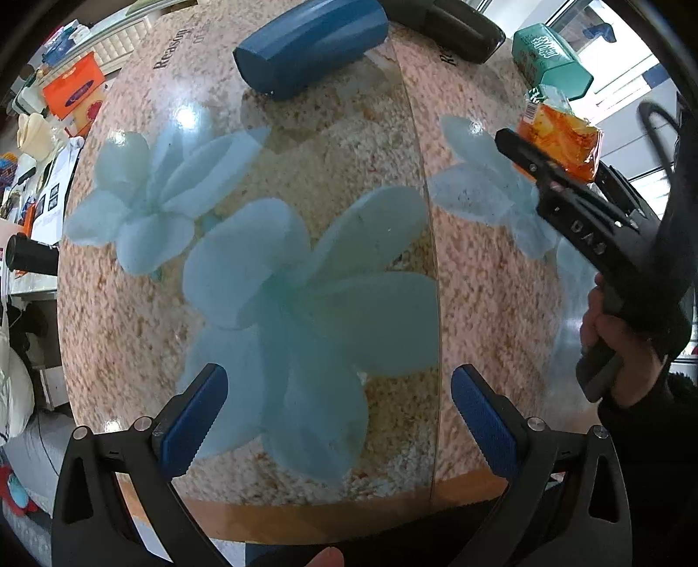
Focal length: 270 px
(1) Work out which of the point at (271, 73) and the point at (540, 256) is closer to the camera.
Solution: The point at (271, 73)
(2) quick q: the point at (453, 238) under 40 cm from the cam? (Y/N)
Solution: Y
(3) How far is the point at (352, 290) from me, looking through this camera? Round it.
Solution: 17 cm
(4) the depth at the point at (183, 124)? Round it.
Solution: 16 cm
(5) depth from camera for the point at (408, 459)
Round it.
Solution: 17 cm
